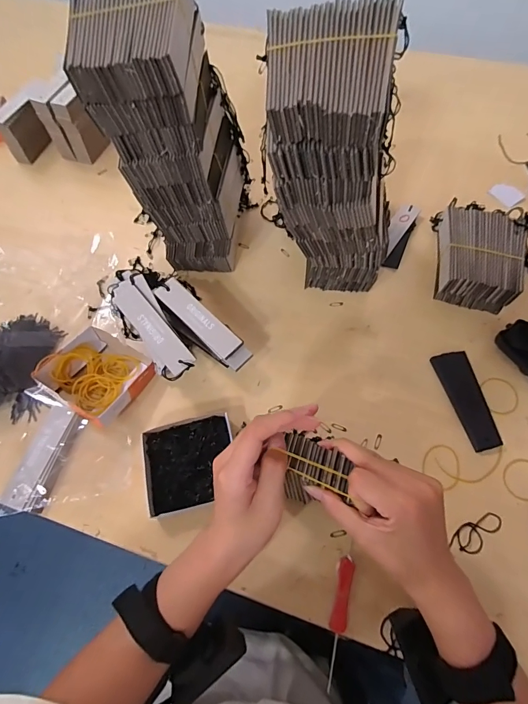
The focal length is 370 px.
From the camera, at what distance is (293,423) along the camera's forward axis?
0.286 metres

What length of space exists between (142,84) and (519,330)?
0.509 metres

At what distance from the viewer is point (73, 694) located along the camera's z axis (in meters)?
0.305

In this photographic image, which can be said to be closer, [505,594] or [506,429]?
[505,594]

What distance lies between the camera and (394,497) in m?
0.275

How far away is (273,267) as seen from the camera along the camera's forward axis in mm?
577

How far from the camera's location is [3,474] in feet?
1.457

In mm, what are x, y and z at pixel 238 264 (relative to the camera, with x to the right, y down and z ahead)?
(-40, -136, 580)

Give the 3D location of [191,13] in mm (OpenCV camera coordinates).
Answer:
(-71, -333, 366)

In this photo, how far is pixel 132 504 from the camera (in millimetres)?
421

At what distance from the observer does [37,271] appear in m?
0.518

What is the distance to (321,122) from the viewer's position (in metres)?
0.297

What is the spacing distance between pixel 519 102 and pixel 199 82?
0.714 meters

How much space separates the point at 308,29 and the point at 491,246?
34.6cm

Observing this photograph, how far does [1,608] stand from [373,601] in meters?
1.192

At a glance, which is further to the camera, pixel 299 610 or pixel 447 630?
pixel 299 610

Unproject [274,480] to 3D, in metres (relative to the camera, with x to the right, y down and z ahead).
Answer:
(0.008, 0.099, 0.286)

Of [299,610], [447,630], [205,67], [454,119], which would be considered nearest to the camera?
[447,630]

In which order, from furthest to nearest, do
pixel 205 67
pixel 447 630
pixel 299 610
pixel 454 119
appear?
pixel 454 119 → pixel 205 67 → pixel 299 610 → pixel 447 630

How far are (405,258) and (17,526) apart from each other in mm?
1231

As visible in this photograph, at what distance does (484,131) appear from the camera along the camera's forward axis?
27.85 inches

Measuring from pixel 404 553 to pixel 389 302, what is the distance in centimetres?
35.1

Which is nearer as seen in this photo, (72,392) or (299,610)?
(299,610)
